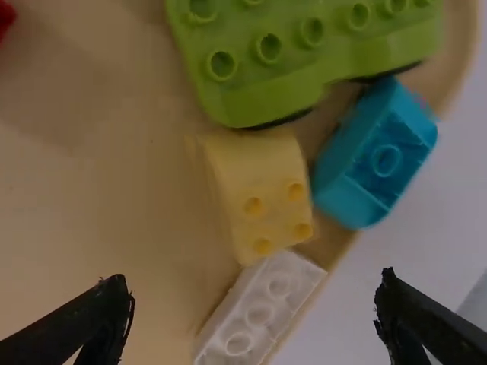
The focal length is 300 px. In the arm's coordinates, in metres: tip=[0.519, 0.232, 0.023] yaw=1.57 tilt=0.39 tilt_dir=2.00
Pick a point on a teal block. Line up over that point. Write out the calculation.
Teal block: at (376, 152)
Going straight down, the gripper lands at: (233, 262)
Offset right in the picture: about 0.057 m
Offset up in the picture: about 0.039 m
Picture right, in the arm's axes = (cos(yaw), sin(yaw)) = (cos(1.57), sin(1.57)) = (0.001, 1.000)
Picture up, in the arm's axes = (-sin(yaw), cos(yaw)) = (-1.000, 0.001)
Move = offset right * picture right + offset up * picture up = 0.057 * (0.001, 1.000) + 0.039 * (-1.000, 0.001) = (-0.039, 0.057) m
Target = tip + move = (0.519, 0.232) + (-0.039, 0.057) = (0.480, 0.289) m
Length of the move = sqrt((-0.039)^2 + 0.057^2) = 0.069 m
Lined up already (within 0.02 m)? 0.069 >= 0.02, so no
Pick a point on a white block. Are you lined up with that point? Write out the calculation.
White block: at (262, 309)
Going straight down, the gripper lands at: (233, 262)
Offset right in the picture: about 0.014 m
Offset up in the picture: about -0.030 m
Picture right, in the arm's axes = (cos(yaw), sin(yaw)) = (cos(1.57), sin(1.57)) = (0.001, 1.000)
Picture up, in the arm's axes = (-sin(yaw), cos(yaw)) = (-1.000, 0.001)
Move = offset right * picture right + offset up * picture up = 0.014 * (0.001, 1.000) + (-0.030) * (-1.000, 0.001) = (0.030, 0.014) m
Target = tip + move = (0.519, 0.232) + (0.030, 0.014) = (0.549, 0.246) m
Length of the move = sqrt(0.030^2 + 0.014^2) = 0.033 m
Lined up (within 0.02 m)? 0.033 >= 0.02, so no
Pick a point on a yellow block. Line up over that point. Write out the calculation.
Yellow block: at (267, 201)
Going straight down, the gripper lands at: (233, 262)
Offset right in the picture: about 0.012 m
Offset up in the picture: about 0.024 m
Picture right, in the arm's axes = (cos(yaw), sin(yaw)) = (cos(1.57), sin(1.57)) = (0.001, 1.000)
Picture up, in the arm's axes = (-sin(yaw), cos(yaw)) = (-1.000, 0.001)
Move = offset right * picture right + offset up * picture up = 0.012 * (0.001, 1.000) + 0.024 * (-1.000, 0.001) = (-0.024, 0.012) m
Target = tip + move = (0.519, 0.232) + (-0.024, 0.012) = (0.495, 0.244) m
Length of the move = sqrt((-0.024)^2 + 0.012^2) = 0.027 m
Lined up already (within 0.02 m)? 0.027 >= 0.02, so no
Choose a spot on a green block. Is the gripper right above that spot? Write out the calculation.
Green block: at (259, 61)
Going straight down, the gripper lands at: (233, 262)
Offset right in the picture: about 0.008 m
Offset up in the picture: about 0.070 m
Picture right, in the arm's axes = (cos(yaw), sin(yaw)) = (cos(1.57), sin(1.57)) = (0.001, 1.000)
Picture up, in the arm's axes = (-sin(yaw), cos(yaw)) = (-1.000, 0.001)
Move = offset right * picture right + offset up * picture up = 0.008 * (0.001, 1.000) + 0.070 * (-1.000, 0.001) = (-0.070, 0.008) m
Target = tip + move = (0.519, 0.232) + (-0.070, 0.008) = (0.449, 0.240) m
Length of the move = sqrt((-0.070)^2 + 0.008^2) = 0.070 m
Lined up (within 0.02 m)? 0.070 >= 0.02, so no
